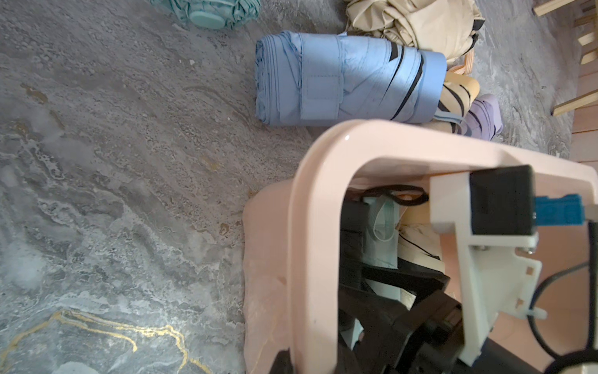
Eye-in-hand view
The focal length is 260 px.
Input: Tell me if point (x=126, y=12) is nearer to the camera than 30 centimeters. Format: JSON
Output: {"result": true}
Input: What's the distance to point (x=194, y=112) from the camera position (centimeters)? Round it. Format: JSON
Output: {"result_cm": 20}
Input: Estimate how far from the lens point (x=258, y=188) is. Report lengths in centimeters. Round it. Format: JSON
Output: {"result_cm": 22}
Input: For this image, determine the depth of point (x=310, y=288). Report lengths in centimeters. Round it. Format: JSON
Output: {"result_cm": 8}
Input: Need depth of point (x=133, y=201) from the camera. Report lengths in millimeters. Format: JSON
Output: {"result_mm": 177}
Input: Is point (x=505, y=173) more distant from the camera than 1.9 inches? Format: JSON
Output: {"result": true}
